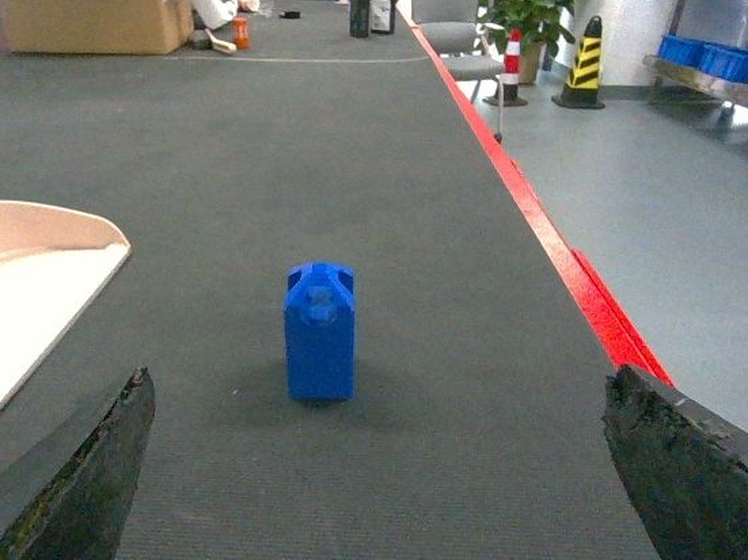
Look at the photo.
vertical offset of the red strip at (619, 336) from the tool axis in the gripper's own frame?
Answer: 21.0cm down.
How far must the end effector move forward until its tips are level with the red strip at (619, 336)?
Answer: 26.7cm.
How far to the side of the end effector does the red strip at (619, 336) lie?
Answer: 22.5cm right.
